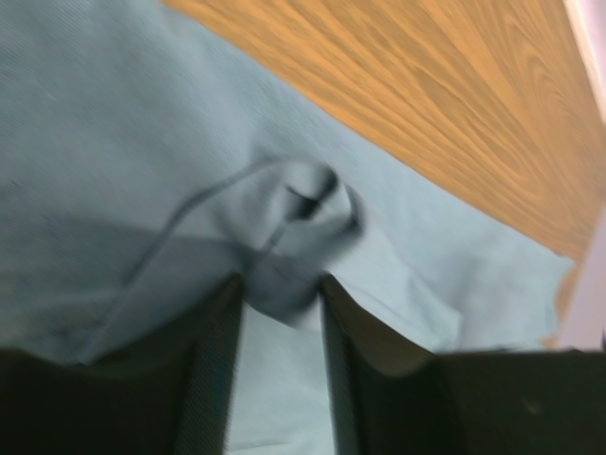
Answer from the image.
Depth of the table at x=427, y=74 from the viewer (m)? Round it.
0.22 m or so.
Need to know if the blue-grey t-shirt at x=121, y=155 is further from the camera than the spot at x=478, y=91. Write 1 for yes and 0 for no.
0
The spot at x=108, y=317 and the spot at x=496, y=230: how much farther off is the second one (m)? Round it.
The spot at x=496, y=230 sits 0.21 m further back.
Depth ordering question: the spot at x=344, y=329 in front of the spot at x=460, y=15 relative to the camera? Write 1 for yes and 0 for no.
1
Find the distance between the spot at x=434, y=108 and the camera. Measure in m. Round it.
Depth: 0.24 m.
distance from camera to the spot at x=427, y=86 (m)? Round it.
The depth is 0.22 m.
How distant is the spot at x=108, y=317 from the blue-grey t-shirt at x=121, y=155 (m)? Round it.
About 0.05 m, straight-line.
